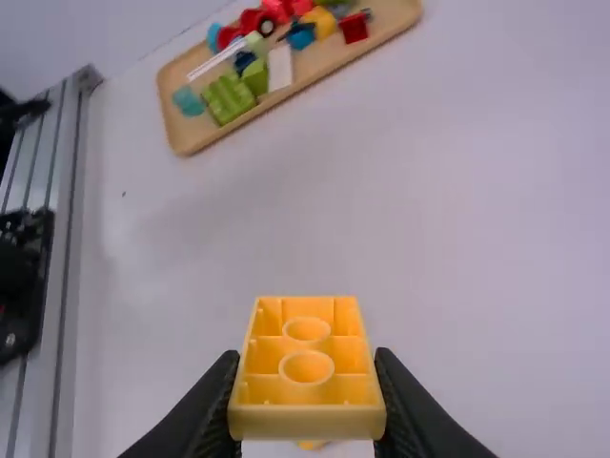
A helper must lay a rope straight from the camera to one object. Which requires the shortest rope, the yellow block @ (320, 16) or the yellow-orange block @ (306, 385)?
the yellow-orange block
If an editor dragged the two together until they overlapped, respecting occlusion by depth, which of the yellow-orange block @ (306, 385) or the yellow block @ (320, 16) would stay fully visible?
the yellow-orange block
